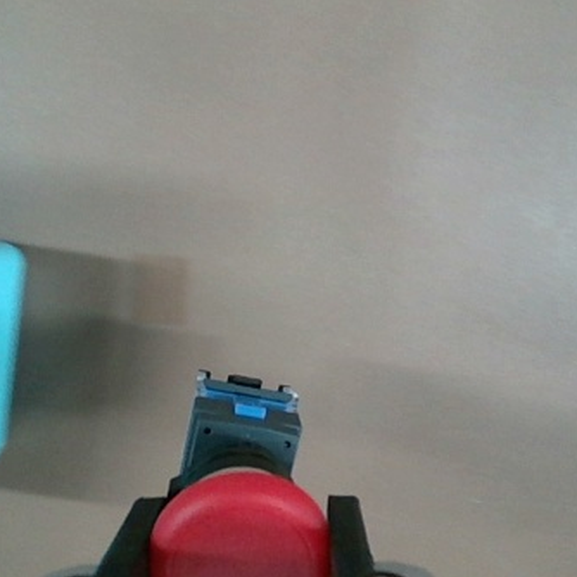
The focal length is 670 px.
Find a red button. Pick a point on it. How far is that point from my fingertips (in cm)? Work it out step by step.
Where the fingertips would meet: at (246, 535), depth ≈ 16.4 cm
Red button: at (239, 560), depth ≈ 13.4 cm
Forward = object depth − fingertip depth = 13.4 − 16.4 = -3.0 cm
Right of the fingertips ≈ 0.0 cm
Down from the fingertips ≈ -0.7 cm
Straight-line distance = √(forward² + right² + down²) = √((-3.0)² + 0.0² + (-0.7)²) = 3.1 cm
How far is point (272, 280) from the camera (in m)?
0.288
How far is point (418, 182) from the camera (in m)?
0.284
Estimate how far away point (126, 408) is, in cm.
29.3
